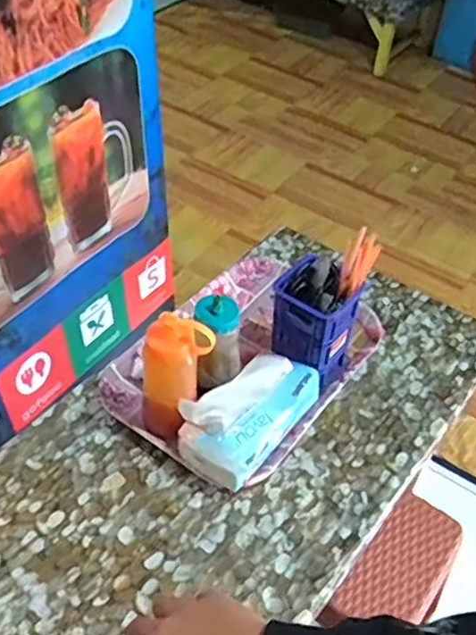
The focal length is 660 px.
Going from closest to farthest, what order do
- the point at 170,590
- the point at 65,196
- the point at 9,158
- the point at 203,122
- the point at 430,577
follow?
the point at 170,590 → the point at 430,577 → the point at 9,158 → the point at 65,196 → the point at 203,122

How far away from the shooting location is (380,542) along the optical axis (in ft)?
3.782

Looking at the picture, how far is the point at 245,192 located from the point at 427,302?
1.597 m

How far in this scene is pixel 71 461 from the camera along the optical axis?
88.3cm

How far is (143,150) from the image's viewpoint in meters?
1.533

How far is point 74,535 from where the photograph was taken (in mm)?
818

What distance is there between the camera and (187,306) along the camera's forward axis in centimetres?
105.7

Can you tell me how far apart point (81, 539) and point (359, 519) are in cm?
35.4

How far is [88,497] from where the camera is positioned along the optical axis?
853 mm

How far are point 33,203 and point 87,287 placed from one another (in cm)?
30.3

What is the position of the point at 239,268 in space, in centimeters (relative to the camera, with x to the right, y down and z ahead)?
(0.4, -8.3, 115.8)

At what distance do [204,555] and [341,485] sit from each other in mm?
207

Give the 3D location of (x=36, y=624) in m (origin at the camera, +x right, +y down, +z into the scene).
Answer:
(-0.228, 0.348, 0.740)

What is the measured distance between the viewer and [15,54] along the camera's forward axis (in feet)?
3.777

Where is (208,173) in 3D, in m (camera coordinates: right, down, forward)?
(-0.115, -0.574, 2.747)

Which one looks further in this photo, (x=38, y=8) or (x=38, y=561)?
(x=38, y=8)

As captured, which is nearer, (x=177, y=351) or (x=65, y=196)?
(x=177, y=351)

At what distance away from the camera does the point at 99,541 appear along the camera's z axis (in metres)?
0.814

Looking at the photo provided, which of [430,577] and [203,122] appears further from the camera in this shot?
[203,122]

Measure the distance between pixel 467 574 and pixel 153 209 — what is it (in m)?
1.268

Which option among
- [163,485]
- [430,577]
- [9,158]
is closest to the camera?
[163,485]

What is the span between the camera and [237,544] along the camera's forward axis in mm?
816

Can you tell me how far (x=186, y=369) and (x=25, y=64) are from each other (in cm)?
66.5
